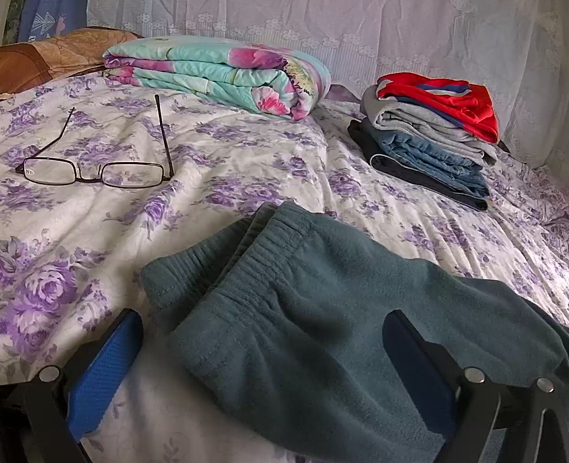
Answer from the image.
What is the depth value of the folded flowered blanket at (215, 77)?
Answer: 0.455 metres
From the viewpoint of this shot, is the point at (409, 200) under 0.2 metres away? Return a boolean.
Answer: False
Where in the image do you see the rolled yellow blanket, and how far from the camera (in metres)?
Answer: Not found
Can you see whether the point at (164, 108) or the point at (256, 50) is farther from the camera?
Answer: The point at (256, 50)
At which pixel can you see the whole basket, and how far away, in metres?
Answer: Not found
